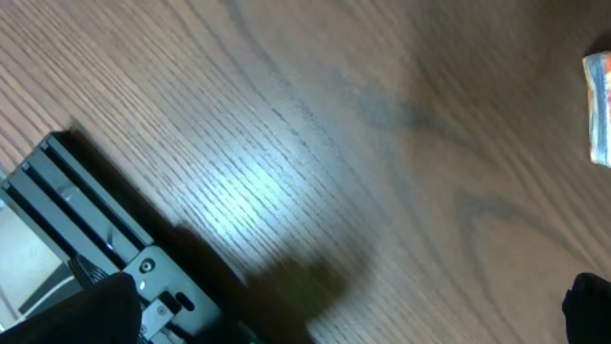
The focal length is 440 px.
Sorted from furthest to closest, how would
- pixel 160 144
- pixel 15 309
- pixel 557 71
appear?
pixel 15 309 → pixel 160 144 → pixel 557 71

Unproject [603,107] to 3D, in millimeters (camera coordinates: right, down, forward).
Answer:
(188, -41, 260)

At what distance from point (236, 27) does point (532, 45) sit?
0.675ft

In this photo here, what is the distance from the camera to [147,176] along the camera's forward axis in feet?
1.098

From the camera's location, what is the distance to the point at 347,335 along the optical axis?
1.081 feet

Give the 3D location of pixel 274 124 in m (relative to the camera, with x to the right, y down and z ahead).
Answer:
(-0.021, -0.034, 0.317)

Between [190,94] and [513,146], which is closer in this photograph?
[513,146]

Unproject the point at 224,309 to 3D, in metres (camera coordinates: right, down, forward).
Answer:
(-0.054, 0.093, 0.313)

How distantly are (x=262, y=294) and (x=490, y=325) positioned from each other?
167mm

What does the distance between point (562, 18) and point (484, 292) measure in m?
0.199

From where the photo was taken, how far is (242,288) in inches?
13.23

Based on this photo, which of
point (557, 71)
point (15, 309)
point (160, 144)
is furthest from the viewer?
point (15, 309)

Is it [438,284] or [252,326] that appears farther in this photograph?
[252,326]

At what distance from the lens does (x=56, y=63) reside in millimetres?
333

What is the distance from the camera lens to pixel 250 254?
33.2 cm

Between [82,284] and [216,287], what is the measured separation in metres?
0.087

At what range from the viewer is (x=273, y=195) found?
324 mm

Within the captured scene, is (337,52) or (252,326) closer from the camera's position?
(337,52)

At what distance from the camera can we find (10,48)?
0.337 meters

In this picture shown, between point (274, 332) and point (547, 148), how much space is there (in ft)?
0.776

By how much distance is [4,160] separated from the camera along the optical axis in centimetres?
34.9

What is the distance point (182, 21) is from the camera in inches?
12.46

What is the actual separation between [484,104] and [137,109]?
0.812 ft
